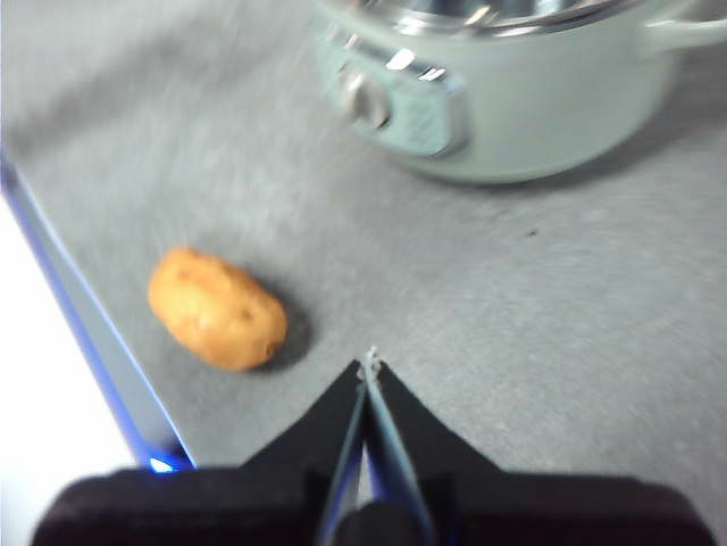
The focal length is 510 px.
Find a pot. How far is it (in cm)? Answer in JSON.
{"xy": [533, 102], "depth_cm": 27.7}
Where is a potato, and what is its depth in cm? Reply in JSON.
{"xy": [218, 309], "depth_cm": 29.8}
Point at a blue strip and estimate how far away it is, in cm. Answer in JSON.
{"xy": [78, 330], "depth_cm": 36.7}
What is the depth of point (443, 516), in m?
0.062
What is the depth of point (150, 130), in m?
0.448
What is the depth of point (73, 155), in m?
0.449
